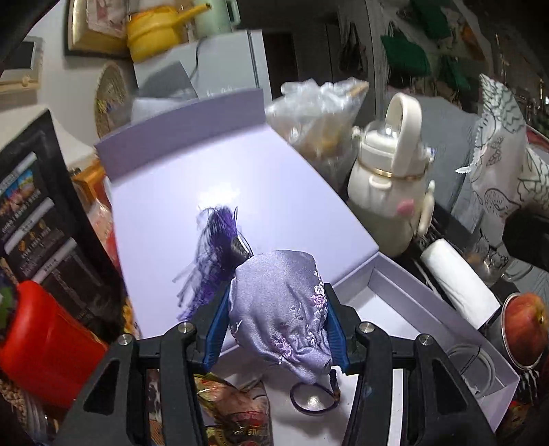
Prompt: Can you tell if the satin pouch @ 281,309 is more than 4 centimeters away from the camera? Reply YES or NO.
Response: YES

Prompt: Which one is more distant from the lens: pixel 362,122 or the open lavender box @ 446,309?
Response: That's pixel 362,122.

Prompt: How far does pixel 290,53 lie from the point of view of this shot?
Response: Approximately 252.4 centimeters.

Prompt: Estimate depth: pixel 145,212.
Response: Somewhere near 17.8 centimeters.

Prompt: how far away is pixel 427,124 from the camera in this shot
Response: 49.1 centimeters or so.

Prompt: what is distance of pixel 420,218 to the camera
Response: It's 18.1 centimeters away.

Prompt: How far does the camera sit from pixel 185,126?
Response: Roughly 21.0 centimeters.

Prompt: Along the viewing direction, how far away is pixel 277,85?
Response: I'd estimate 286.6 centimeters.

